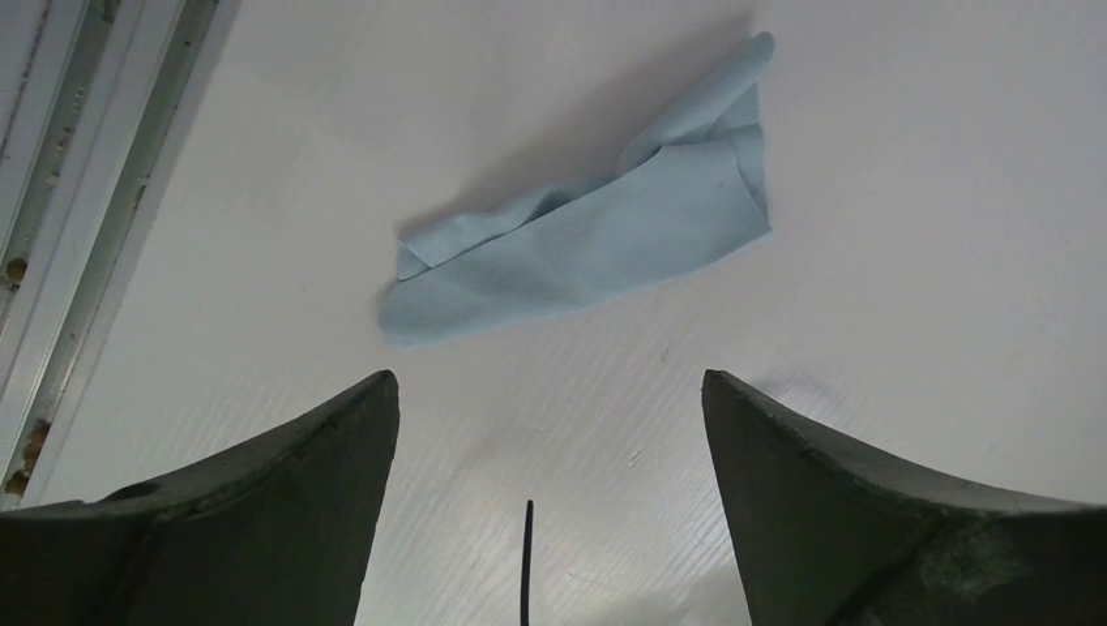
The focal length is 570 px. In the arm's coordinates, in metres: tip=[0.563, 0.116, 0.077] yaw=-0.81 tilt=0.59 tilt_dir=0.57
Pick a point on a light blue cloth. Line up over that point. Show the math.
Light blue cloth: at (589, 238)
Going straight down, the gripper lands at: (533, 324)
Gap right in the picture: about 0.018 m
Gap up in the picture: about 0.032 m
Picture right, in the arm's axes = (cos(yaw), sin(yaw)) = (cos(-0.81), sin(-0.81)) = (0.689, -0.724)
Picture up, in the arm's axes = (-sin(yaw), cos(yaw)) = (0.724, 0.689)
Move = gap right * picture right + gap up * picture up = 0.018 * (0.689, -0.724) + 0.032 * (0.724, 0.689) = (0.036, 0.009) m
Goal = tip + move = (0.563, 0.116) + (0.036, 0.009) = (0.599, 0.125) m
Distance to move = sqrt(0.036^2 + 0.009^2) = 0.037 m
Lined up already (within 0.02 m)? 0.037 >= 0.02, so no
